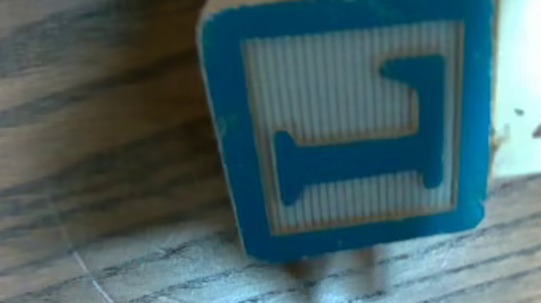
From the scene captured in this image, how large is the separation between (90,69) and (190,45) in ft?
0.05

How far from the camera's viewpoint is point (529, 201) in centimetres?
9.5

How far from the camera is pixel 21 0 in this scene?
0.260ft

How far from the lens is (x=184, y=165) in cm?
9.0

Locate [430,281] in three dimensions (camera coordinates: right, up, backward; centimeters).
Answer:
(3.3, -2.7, -10.2)

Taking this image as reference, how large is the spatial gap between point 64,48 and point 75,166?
2.0 cm

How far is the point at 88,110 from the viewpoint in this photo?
0.09 m

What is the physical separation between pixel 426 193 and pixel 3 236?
7.4 centimetres

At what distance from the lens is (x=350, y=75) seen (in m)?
0.05

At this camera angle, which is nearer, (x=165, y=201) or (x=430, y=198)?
(x=430, y=198)

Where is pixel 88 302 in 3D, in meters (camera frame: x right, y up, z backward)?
(-0.034, -0.028, -0.102)

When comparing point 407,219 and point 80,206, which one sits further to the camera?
point 80,206

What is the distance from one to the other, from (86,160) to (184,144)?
1.6 centimetres

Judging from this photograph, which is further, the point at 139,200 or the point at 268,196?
the point at 139,200

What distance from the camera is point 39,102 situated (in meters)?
0.09

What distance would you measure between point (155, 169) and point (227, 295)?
0.03 metres

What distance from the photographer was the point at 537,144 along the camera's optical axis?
0.184ft

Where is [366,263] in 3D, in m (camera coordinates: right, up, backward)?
(0.019, -0.022, -0.100)

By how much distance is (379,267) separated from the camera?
100 millimetres

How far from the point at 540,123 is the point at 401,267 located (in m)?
0.05

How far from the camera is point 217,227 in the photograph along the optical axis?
0.10 m
